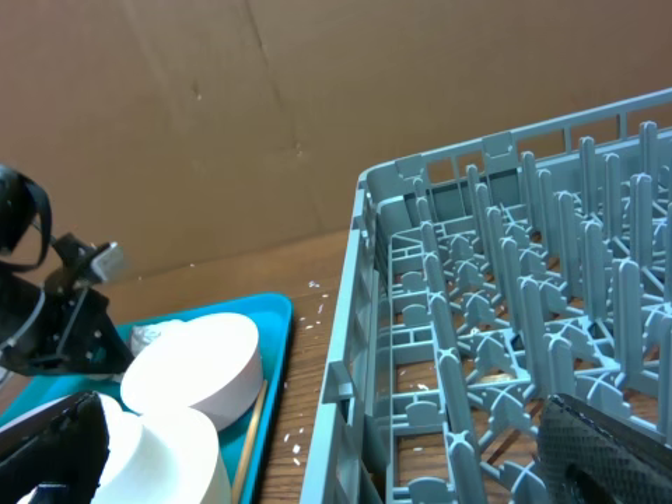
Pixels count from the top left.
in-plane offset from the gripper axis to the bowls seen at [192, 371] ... 104 mm to the left, then 168 mm down
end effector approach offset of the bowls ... 218 mm
